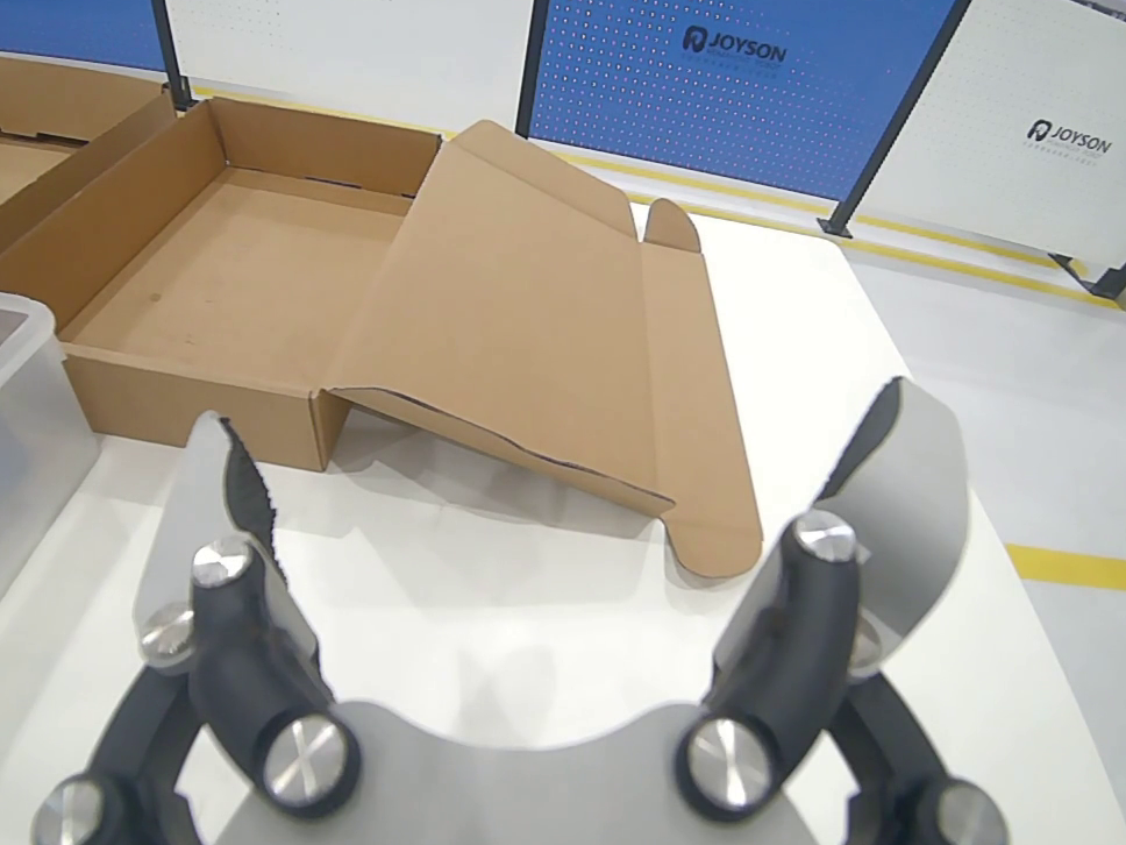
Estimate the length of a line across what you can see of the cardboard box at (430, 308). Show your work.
True size ≈ 48.0 cm
Edge pixels: (49, 218), (728, 380)
Size in pixels = √((728 − 49)² + (380 − 218)²) = 698 px
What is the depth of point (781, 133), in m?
2.278
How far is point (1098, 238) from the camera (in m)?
2.359
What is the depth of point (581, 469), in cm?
28.1
